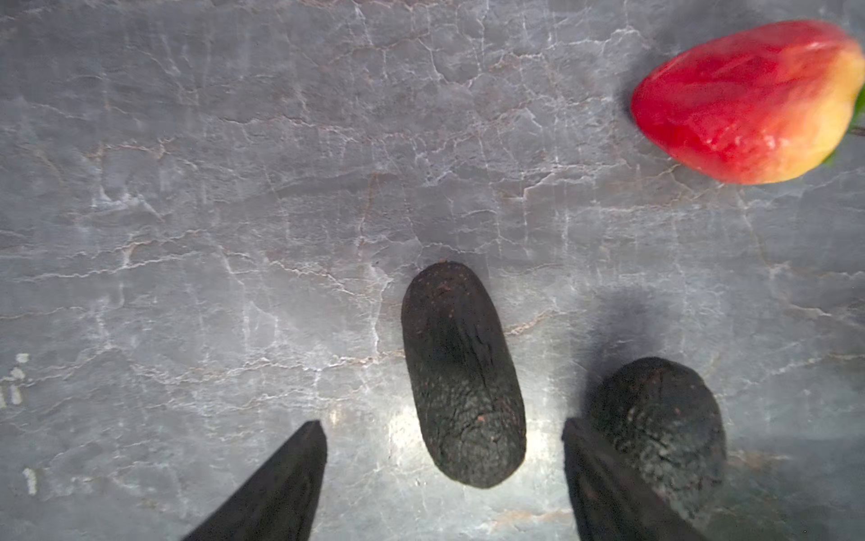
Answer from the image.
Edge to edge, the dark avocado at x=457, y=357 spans 4.4 centimetres.
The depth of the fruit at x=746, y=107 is 11.7 centimetres.
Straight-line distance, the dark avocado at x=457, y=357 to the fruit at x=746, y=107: 14.4 centimetres.
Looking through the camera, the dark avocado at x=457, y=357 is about 12.3 centimetres away.
